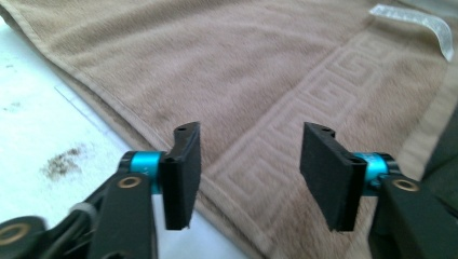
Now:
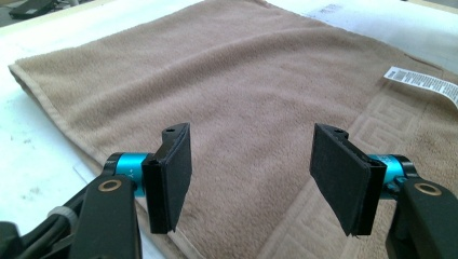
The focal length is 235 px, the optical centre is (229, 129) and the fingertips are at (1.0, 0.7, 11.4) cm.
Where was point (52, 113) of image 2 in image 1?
[33, 38]
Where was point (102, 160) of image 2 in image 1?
[82, 78]
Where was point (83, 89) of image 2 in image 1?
[66, 21]
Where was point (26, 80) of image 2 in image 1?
[6, 6]
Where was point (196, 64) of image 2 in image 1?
[179, 0]
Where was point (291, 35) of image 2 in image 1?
out of view
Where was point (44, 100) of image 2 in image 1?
[25, 25]
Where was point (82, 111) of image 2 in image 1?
[64, 37]
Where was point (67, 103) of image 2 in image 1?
[49, 31]
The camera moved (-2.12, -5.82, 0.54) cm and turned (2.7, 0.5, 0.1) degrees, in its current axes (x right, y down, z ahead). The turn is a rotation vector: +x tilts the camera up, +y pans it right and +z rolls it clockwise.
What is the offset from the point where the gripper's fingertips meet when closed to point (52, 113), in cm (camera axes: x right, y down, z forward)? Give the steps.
In image 1: (33, 38)
Lens distortion: small
With the camera's turn undone = (33, 38) rotated by (-2.7, -0.5, -0.1) degrees = (33, 50)
Disparity in y = 50 - 113 = -63 px
Pixels from centre = 50 - 129 = -79 px
Depth = (focal length × move down - pixels from centre × move ahead) / disparity = (235 × (-5.82) - (-79) × 0.54) / (-63) = (-1367.7 - (-42.66)) / (-63) = -1325.04 / (-63) = 21.0 cm
Right of the camera = (x - centre x) × depth / focal length = (52 - 229) × 21.0 / 235 = -15.8 cm
Down from the camera = (y - centre y) × depth / focal length = (113 - 129) × 21.0 / 235 = -1.4 cm
From the fingertips = (right, down, depth) - fingertips = (-15.8, -1.4, 21.0) - (1.0, 0.7, 11.4) = (-16.8, -2.1, 9.6) cm
Between the fingers? no
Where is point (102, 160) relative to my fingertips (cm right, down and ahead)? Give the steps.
In image 1: (82, 78)
Lens distortion: small
With the camera's turn undone = (82, 78) rotated by (-2.7, -0.5, -0.1) degrees = (80, 89)
Disparity in y = 89 - 160 = -71 px
Pixels from centre = 89 - 129 = -40 px
Depth = (focal length × move down - pixels from centre × move ahead) / disparity = (235 × (-5.82) - (-40) × 0.54) / (-71) = (-1367.7 - (-21.6)) / (-71) = -1346.1 / (-71) = 19.0 cm
Right of the camera = (x - centre x) × depth / focal length = (102 - 229) × 19.0 / 235 = -10.3 cm
Down from the camera = (y - centre y) × depth / focal length = (160 - 129) × 19.0 / 235 = 2.5 cm
From the fingertips = (right, down, depth) - fingertips = (-10.3, 2.5, 19.0) - (1.0, 0.7, 11.4) = (-11.3, 1.8, 7.6) cm
Between the fingers? no
